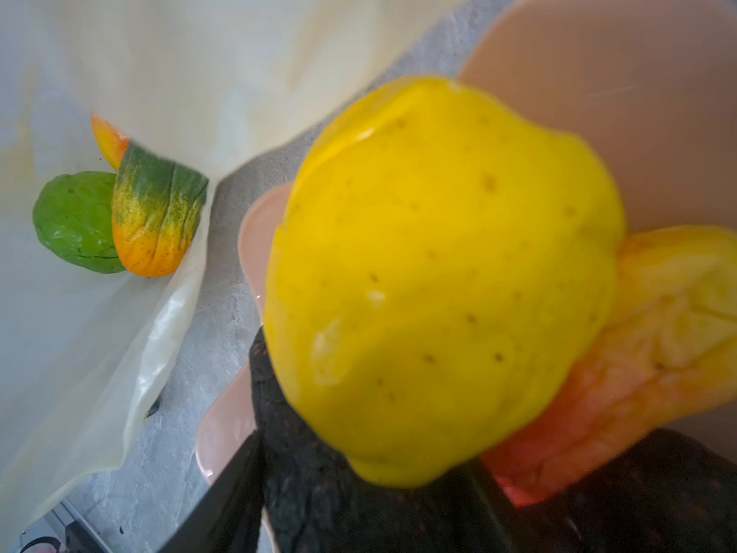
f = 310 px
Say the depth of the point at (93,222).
204 mm

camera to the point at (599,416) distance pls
81 mm

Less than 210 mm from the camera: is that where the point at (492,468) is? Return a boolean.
True

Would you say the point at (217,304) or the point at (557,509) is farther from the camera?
The point at (217,304)

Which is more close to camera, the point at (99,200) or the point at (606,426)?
The point at (606,426)

